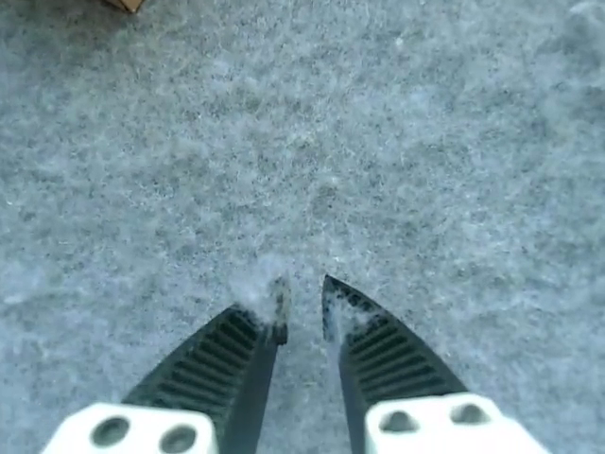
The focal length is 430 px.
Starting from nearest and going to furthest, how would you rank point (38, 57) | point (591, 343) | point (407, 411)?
point (407, 411), point (591, 343), point (38, 57)

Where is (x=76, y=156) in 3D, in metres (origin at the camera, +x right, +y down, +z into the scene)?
(-0.076, -0.023, 0.145)

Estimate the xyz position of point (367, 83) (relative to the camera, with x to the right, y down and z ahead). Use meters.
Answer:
(0.021, -0.046, 0.138)

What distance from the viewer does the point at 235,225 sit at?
138 millimetres

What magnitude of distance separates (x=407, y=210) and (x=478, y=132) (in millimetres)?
32

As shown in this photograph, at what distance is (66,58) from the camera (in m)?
0.148

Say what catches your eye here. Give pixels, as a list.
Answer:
- box [124, 5]

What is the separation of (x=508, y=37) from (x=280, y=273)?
0.339 ft

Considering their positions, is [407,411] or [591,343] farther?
[591,343]

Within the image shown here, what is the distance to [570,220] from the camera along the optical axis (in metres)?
0.129

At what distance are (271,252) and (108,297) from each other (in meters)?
0.055

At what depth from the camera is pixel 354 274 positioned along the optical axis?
0.435ft

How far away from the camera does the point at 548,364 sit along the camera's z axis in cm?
12.6

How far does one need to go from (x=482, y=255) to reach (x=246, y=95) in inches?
3.57

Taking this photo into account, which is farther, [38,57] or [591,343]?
[38,57]

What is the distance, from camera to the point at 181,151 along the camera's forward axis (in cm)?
14.1

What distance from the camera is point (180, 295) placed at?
13.7 centimetres

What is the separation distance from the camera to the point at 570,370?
12.5cm
